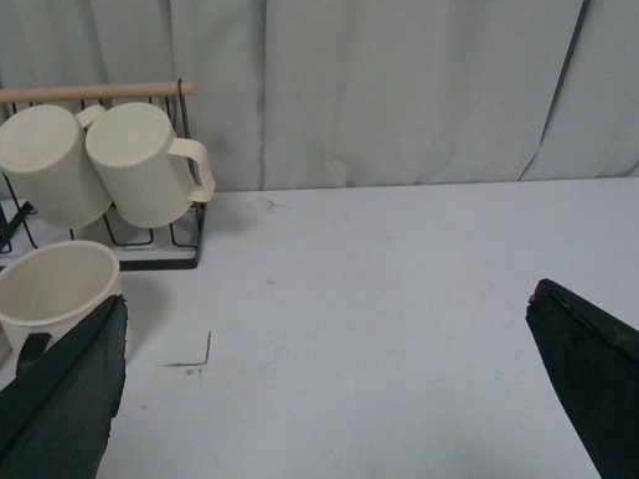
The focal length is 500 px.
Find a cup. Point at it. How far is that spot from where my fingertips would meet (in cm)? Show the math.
Where the fingertips would meet: pixel (306, 298), depth: about 10.0 cm
Cup: pixel (52, 284), depth: about 41.9 cm
Ahead = object depth - fingertip depth = 41.9 - 10.0 = 31.9 cm
Right of the fingertips: about -19.1 cm
Down from the fingertips: about 6.1 cm
Total distance = sqrt(ahead^2 + right^2 + down^2) = sqrt(31.9^2 + (-19.1)^2 + 6.1^2) = 37.7 cm
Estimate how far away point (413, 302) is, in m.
0.463
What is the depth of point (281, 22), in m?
0.496
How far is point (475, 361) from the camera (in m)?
0.402
